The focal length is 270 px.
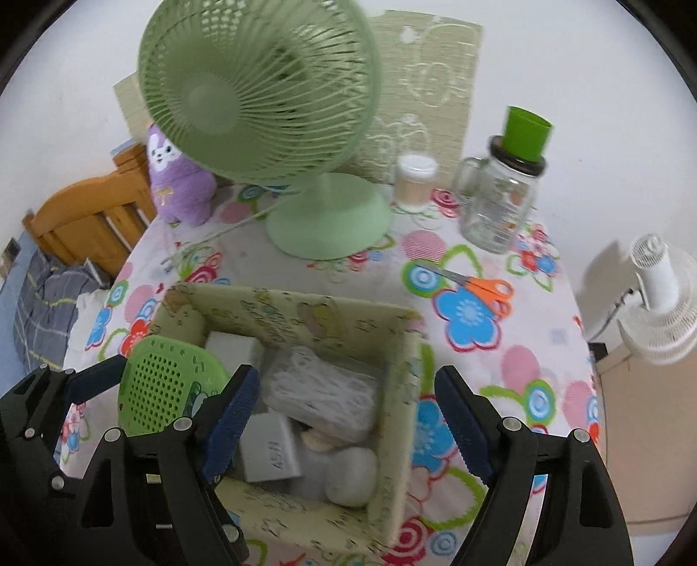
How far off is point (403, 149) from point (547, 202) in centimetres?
29.6

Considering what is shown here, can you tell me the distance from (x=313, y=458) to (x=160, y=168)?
16.95 inches

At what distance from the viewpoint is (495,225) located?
0.279 meters

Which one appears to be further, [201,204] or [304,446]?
[201,204]

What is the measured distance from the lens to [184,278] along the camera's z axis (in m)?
0.321

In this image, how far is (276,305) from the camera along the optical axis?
185 mm

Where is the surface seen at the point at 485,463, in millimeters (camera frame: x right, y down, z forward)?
(43, 51, 64)

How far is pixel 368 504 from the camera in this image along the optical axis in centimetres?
14.0

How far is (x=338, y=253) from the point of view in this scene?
32.2 cm

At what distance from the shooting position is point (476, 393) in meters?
0.225

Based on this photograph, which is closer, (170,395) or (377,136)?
(170,395)

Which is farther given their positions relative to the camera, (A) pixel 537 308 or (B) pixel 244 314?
(A) pixel 537 308

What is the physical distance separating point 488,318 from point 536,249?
0.165 meters

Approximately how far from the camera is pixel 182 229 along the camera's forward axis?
15.05 inches

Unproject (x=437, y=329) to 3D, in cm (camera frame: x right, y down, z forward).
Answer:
(9.3, 3.2, 26.5)

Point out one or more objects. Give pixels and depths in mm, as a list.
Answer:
- white adapter (270, 452): 174 mm
- storage box (405, 370): 151 mm
- white pebble-like case (350, 481): 147 mm
- desk (544, 392): 215 mm

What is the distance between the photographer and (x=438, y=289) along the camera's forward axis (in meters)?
0.292

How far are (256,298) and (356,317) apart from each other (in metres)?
0.072
